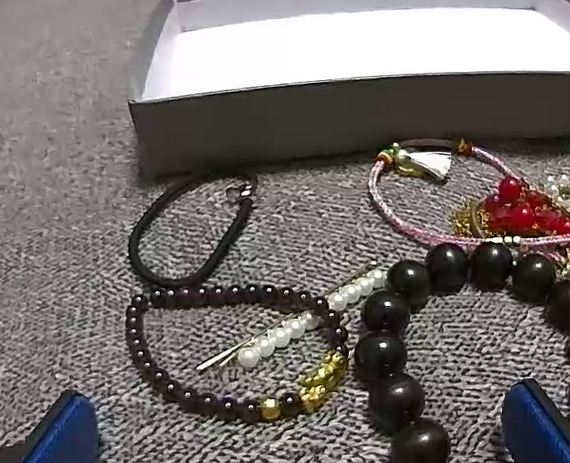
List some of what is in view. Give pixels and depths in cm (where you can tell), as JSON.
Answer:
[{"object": "large dark bead bracelet", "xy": [481, 357]}, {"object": "small bead bracelet", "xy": [219, 357]}, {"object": "empty grey box", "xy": [408, 112], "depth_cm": 19.7}]

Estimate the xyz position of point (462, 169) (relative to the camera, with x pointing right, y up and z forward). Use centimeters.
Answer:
(7.4, 2.6, 20.1)

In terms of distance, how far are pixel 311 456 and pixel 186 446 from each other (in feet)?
0.104

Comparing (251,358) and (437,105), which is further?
(437,105)

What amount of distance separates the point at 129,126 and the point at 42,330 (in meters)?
0.130

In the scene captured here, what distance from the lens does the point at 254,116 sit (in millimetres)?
192

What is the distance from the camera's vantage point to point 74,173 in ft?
0.719

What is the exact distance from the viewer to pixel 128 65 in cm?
30.3

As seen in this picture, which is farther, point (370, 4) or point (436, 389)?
point (370, 4)

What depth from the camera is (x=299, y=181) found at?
0.654ft

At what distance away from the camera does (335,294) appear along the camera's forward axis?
154 mm

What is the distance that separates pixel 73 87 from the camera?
11.26 inches

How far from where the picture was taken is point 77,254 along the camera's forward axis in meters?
0.176

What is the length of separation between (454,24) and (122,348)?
0.307 metres

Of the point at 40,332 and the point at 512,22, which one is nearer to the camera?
the point at 40,332

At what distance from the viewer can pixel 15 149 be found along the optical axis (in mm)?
238

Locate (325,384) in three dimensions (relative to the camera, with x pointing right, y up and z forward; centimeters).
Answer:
(1.0, -4.0, 12.8)

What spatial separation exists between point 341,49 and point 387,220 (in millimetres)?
160
